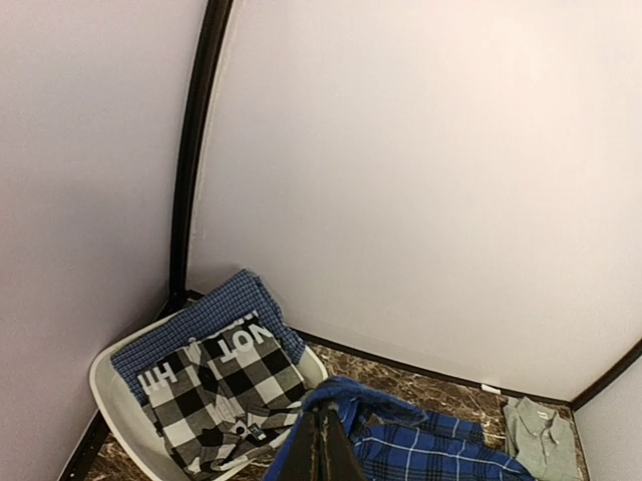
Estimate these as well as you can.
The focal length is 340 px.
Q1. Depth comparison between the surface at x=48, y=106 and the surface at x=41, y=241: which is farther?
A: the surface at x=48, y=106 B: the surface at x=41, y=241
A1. B

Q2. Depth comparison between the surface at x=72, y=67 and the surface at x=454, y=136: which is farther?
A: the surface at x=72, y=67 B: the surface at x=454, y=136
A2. B

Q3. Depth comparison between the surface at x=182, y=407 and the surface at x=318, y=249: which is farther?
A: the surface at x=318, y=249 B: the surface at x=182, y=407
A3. A

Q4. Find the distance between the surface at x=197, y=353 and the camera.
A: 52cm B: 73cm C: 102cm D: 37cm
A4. A

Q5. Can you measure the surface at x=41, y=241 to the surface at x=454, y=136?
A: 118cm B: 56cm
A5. B

